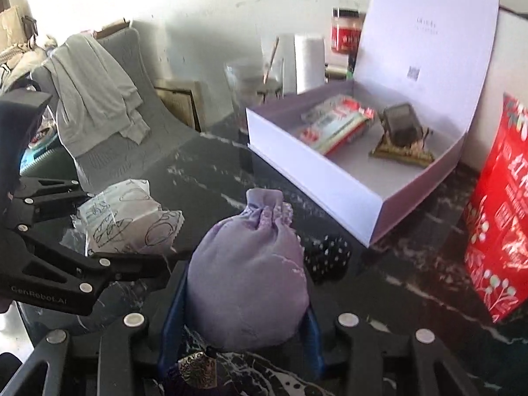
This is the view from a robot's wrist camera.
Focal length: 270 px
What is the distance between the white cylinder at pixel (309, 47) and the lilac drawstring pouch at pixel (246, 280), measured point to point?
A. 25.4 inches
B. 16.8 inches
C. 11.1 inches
B
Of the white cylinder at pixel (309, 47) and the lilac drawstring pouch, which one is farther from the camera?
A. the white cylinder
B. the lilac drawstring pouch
A
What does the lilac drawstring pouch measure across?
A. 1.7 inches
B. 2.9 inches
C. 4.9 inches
A
